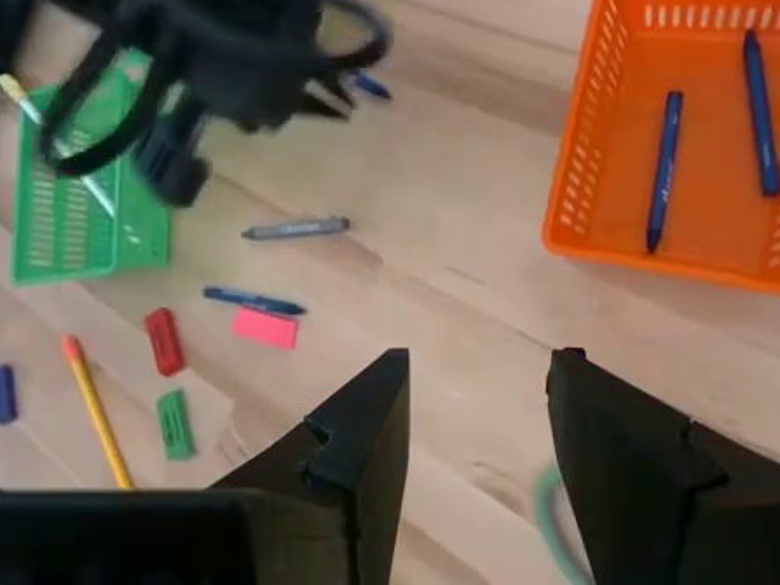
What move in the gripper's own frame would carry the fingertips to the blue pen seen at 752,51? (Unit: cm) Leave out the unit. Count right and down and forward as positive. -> [15.4, -6.2, 21.6]
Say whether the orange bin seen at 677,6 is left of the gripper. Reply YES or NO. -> NO
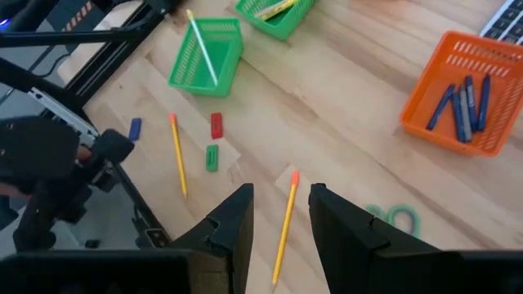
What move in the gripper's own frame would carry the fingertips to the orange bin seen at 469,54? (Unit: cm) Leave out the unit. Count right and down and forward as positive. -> [28.7, -5.1, 30.1]
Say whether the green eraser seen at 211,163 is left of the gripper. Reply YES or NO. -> YES
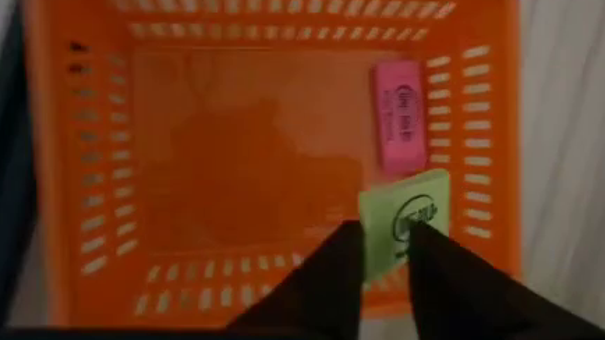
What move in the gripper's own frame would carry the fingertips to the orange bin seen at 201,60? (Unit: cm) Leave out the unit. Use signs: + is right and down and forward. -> [-7.0, -3.4, 8.7]
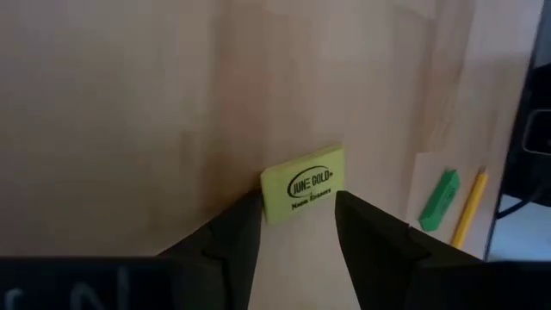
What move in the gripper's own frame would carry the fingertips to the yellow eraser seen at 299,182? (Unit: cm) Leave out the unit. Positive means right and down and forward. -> [-0.2, -0.9, 0.3]
